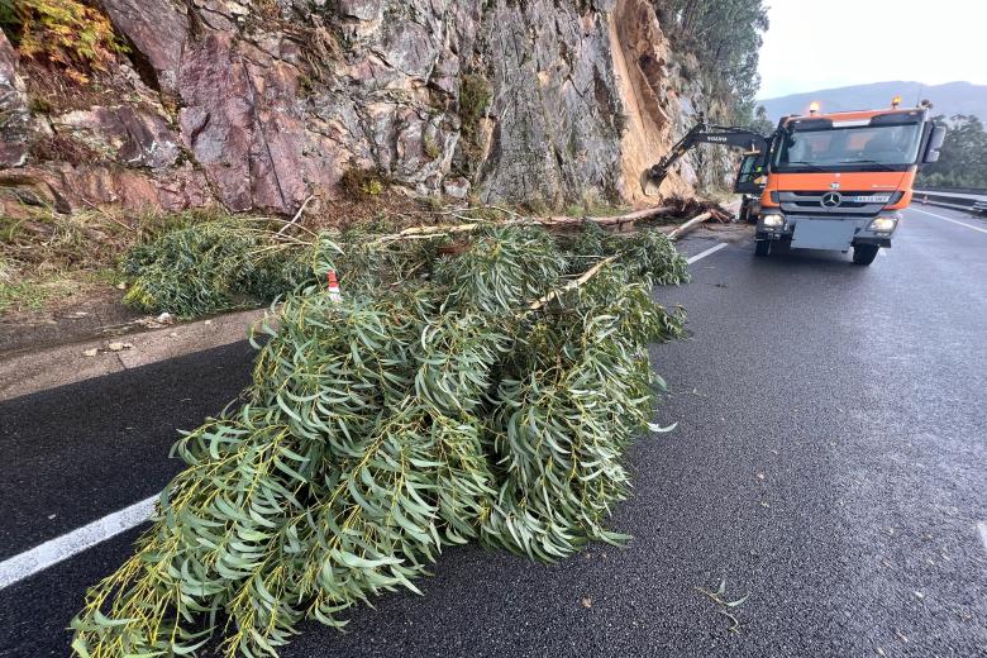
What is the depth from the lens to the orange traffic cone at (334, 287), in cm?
248.8
